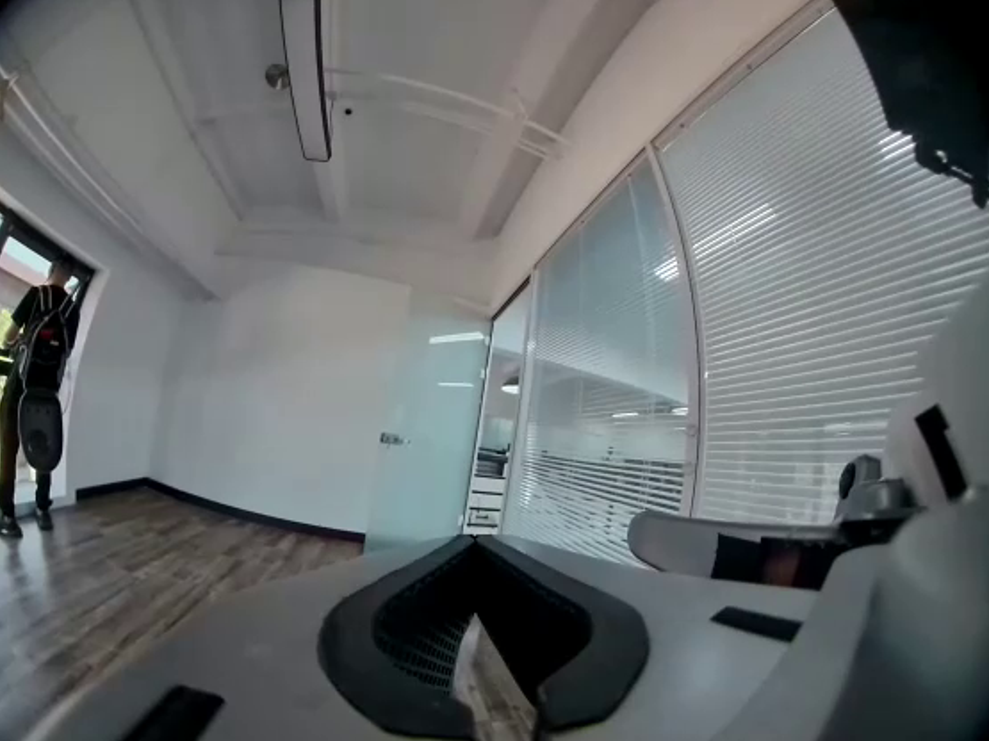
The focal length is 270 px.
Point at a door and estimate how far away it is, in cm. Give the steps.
Pixel: (428, 435)
Opposite edges: (383, 428), (473, 442)
Size in the image = sqrt((473 - 383)**2 + (442 - 428)**2) = 91 px
True size ~ 80.1 cm
Depth = focal length * true size / size in the image = 270 * 80.1 / 91 = 237.7 cm
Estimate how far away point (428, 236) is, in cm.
269.1
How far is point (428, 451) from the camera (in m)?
2.28
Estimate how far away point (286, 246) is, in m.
2.23
